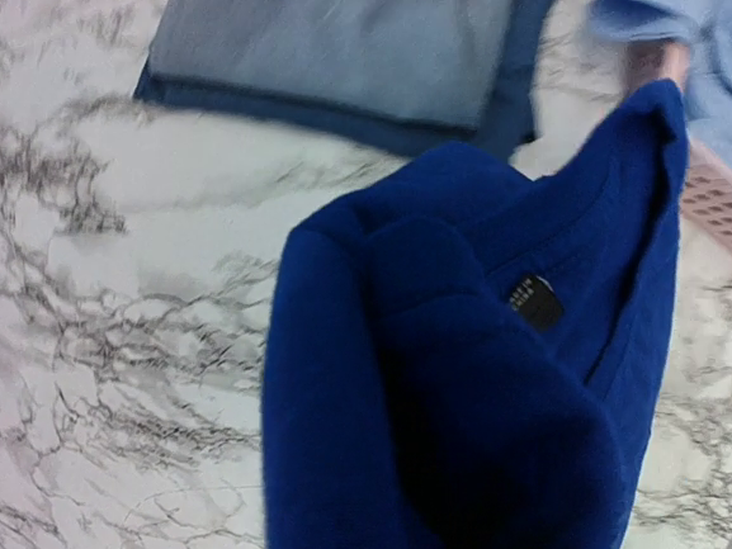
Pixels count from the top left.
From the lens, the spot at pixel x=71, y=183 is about 27.8 centimeters away.
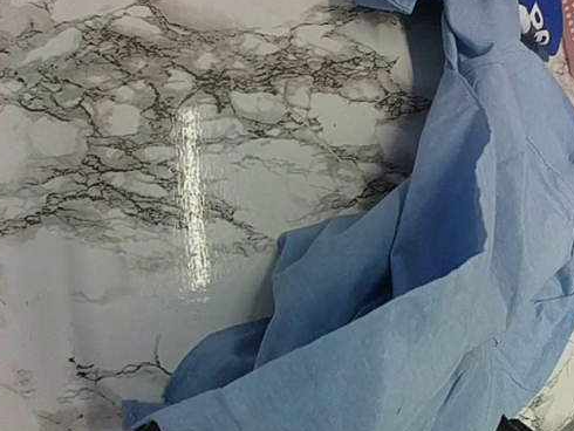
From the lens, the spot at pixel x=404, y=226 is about 22.2 centimeters away.
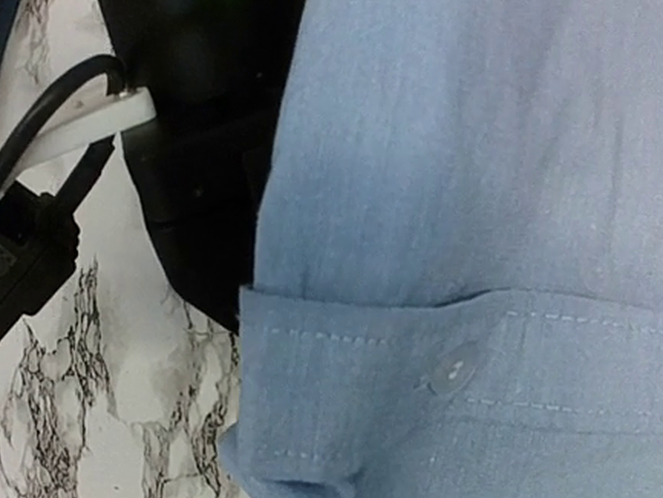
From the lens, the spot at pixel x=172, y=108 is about 10.5 centimeters away.
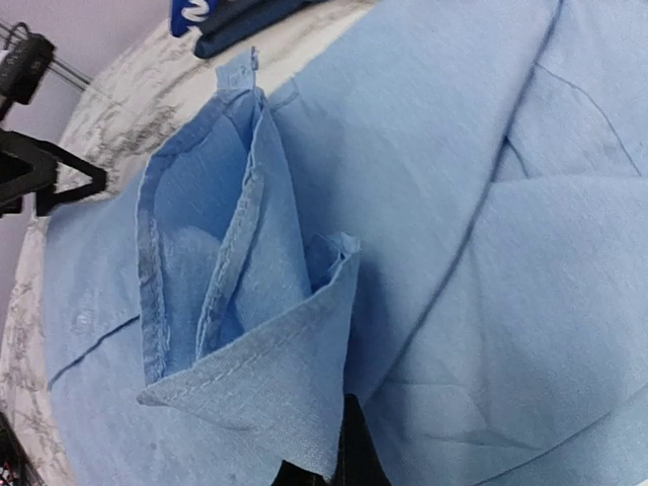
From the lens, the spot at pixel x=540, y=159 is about 12.4 centimeters away.
